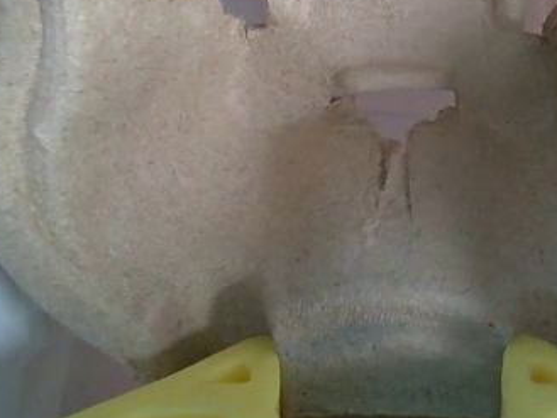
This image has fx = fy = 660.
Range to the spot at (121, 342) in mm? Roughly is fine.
91mm
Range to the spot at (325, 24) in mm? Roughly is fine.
103mm
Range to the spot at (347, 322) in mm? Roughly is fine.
85mm
